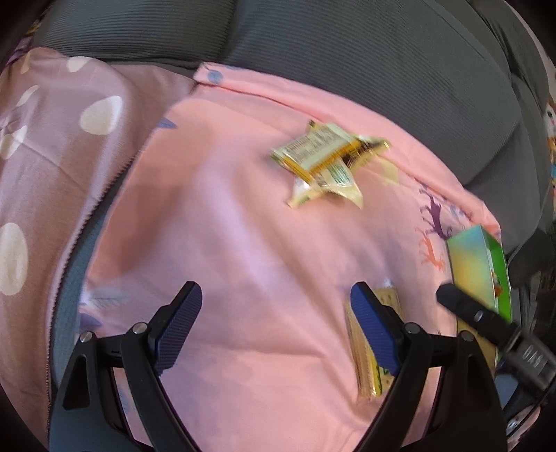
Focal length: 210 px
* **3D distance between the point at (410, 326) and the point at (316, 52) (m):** 0.345
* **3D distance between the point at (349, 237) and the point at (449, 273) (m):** 0.206
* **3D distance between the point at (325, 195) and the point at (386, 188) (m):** 0.117
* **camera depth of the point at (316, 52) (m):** 0.236
